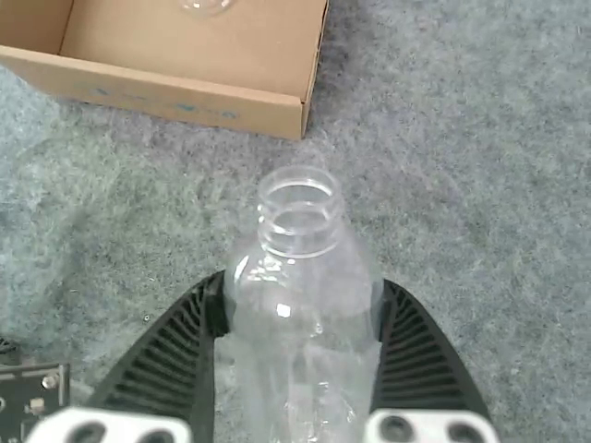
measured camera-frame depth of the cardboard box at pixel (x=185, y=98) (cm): 21.5
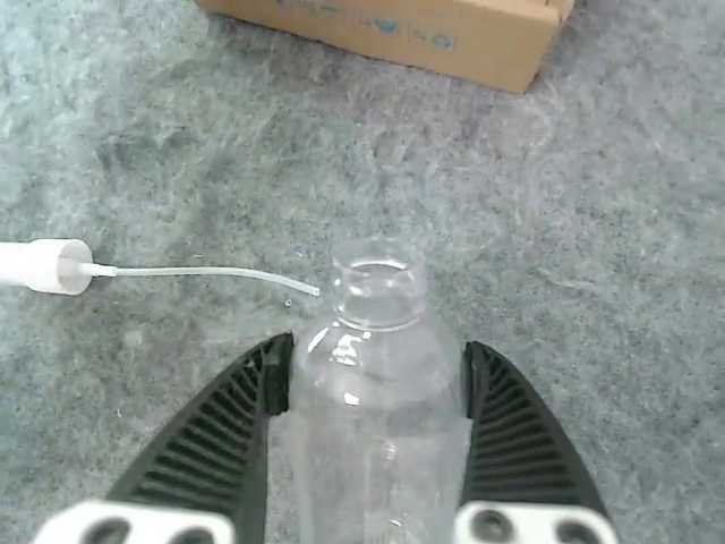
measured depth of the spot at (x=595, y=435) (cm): 20.9
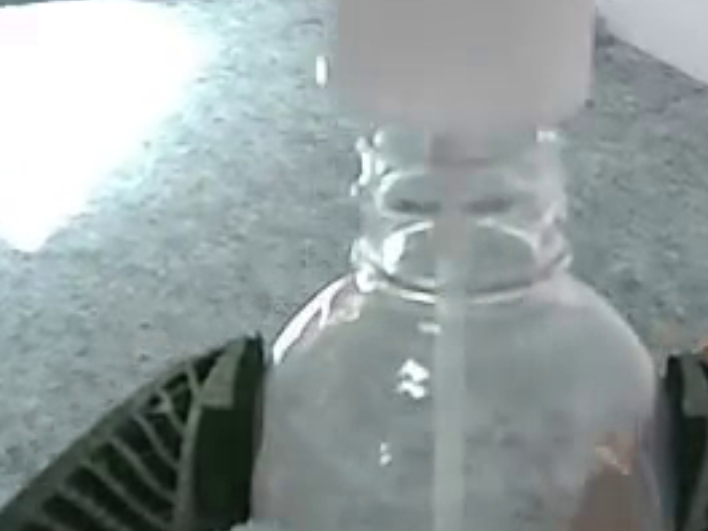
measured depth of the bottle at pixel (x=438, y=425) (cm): 11.1
